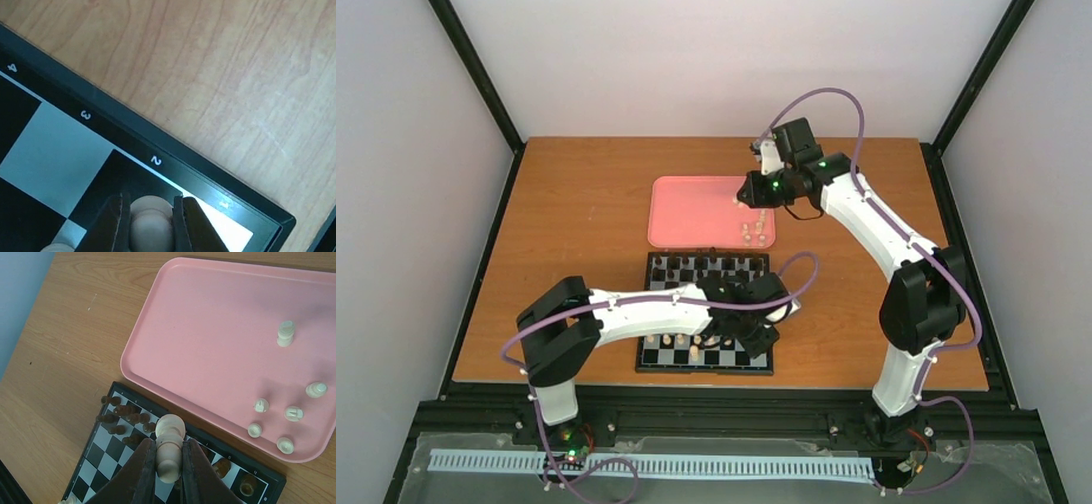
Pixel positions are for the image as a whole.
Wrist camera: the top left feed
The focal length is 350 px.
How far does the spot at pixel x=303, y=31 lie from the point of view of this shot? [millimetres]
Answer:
Approximately 153 millimetres.
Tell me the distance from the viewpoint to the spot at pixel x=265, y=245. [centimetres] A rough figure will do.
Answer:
Approximately 15 centimetres.
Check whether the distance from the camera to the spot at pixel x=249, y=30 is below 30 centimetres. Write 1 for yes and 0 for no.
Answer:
1
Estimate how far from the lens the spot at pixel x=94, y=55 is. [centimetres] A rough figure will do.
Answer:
Approximately 14 centimetres.
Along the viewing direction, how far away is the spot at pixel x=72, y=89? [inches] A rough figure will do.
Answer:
Approximately 5 inches.
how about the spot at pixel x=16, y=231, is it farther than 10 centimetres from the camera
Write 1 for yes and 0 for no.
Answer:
1
